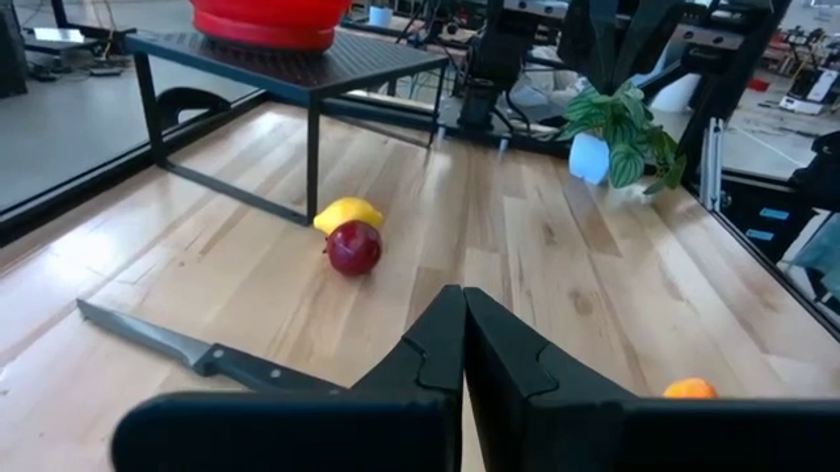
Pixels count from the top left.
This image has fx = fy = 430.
* **end-effector offset to the knife:** Left: 14.0cm, down: 10.5cm, forward: 12.4cm.
* **forward distance from the fingertips along the tool axis to the yellow fruit at (348, 209):** 28.8cm.
* **TCP to the red fruit at (355, 241) along tool axis:** 23.6cm.
* **lateral correction for the yellow fruit at (348, 209):** Left.
* **L/R of the red fruit at (355, 241) w.r.t. gripper:** Left.
